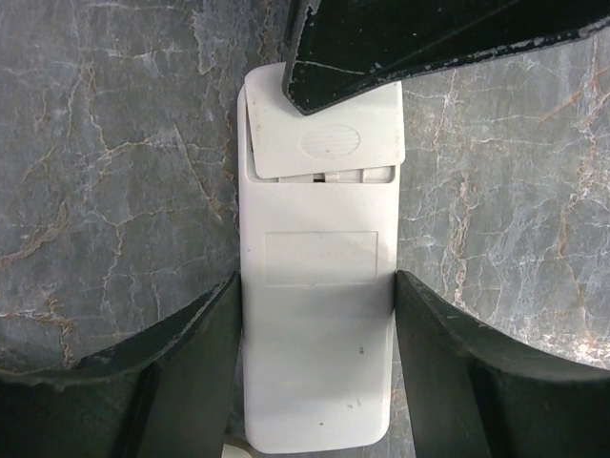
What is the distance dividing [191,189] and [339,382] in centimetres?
8.6

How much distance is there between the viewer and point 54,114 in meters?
0.139

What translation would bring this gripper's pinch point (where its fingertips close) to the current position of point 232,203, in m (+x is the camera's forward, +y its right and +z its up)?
(0.001, -0.031, 0.028)

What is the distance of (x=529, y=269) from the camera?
0.550 ft

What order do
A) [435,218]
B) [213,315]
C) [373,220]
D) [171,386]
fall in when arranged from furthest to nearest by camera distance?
[435,218] > [373,220] > [213,315] > [171,386]

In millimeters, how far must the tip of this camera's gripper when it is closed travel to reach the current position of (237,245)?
32

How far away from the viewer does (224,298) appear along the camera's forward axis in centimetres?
11.8

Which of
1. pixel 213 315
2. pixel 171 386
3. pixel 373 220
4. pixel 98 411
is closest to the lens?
pixel 98 411

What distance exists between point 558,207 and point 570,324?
5.3 cm

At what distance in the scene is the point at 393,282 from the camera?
5.58 inches

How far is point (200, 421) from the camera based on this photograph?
0.093 meters

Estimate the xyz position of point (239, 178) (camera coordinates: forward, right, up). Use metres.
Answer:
(0.134, -0.021, 0.016)

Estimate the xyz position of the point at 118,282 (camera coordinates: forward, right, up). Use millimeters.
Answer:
(149, -66, -19)

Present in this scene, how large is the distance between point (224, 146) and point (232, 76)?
24 mm

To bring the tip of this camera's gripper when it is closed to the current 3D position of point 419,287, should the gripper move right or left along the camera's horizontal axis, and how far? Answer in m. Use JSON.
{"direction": "right", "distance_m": 0.029}

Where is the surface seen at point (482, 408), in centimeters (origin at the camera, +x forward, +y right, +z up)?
(6.4, 2.9, -2.9)

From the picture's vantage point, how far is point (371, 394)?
0.146m

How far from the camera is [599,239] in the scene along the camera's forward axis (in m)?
0.170

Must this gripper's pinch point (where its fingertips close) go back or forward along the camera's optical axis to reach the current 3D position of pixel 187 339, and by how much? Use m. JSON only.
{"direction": "back", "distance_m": 0.060}

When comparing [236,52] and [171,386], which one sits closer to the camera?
[171,386]

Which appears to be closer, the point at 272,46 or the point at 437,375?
the point at 437,375

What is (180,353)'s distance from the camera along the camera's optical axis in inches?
3.21

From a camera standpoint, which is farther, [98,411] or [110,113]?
[110,113]

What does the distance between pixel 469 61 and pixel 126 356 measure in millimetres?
98

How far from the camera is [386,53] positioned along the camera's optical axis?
103mm

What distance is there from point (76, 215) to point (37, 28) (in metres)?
0.061
